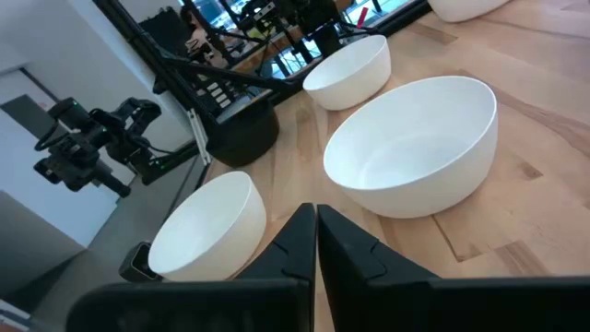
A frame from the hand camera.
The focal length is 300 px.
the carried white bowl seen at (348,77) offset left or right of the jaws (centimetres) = right by 7.2
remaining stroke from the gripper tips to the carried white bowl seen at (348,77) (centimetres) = 37.1
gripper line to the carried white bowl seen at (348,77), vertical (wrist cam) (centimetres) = up by 2.0
